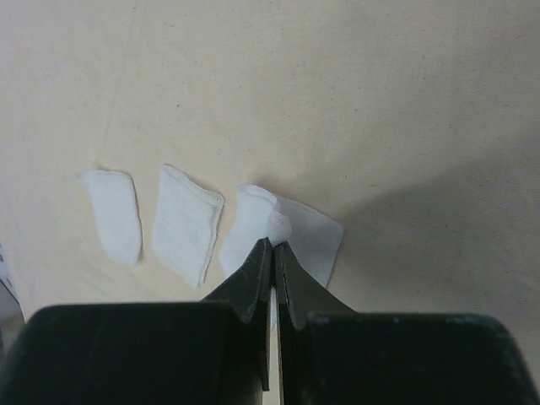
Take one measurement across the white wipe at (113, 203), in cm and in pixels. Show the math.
Real span ≈ 7.1 cm
Edges: (101, 169), (134, 263)
Span in pixels = √((134 − 101)² + (263 − 169)²) = 100 px
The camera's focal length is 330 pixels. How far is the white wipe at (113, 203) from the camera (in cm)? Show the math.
Depth = focal length × real span / span in pixels = 330 × 7.1 / 100 = 23.4 cm
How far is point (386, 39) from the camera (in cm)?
10.9
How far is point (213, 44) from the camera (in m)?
0.15
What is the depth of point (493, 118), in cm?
9.9
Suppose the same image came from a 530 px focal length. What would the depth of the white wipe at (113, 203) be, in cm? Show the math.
Depth = focal length × real span / span in pixels = 530 × 7.1 / 100 = 37.6 cm
